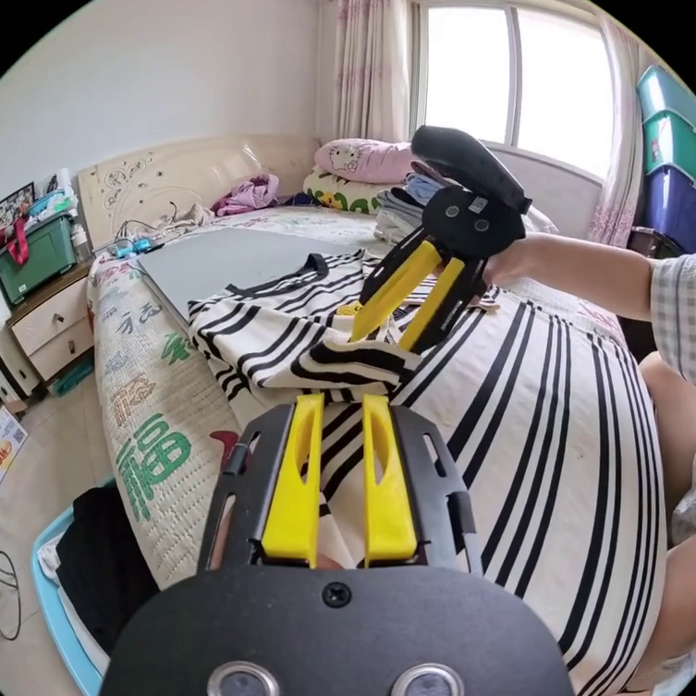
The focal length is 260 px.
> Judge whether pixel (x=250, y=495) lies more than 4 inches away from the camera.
No.
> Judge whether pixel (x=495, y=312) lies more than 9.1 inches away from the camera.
Yes.
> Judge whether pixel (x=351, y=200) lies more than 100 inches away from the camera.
No.
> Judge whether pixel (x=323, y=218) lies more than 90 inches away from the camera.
No.
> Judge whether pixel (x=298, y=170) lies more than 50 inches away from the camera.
Yes.
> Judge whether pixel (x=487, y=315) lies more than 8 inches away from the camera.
Yes.
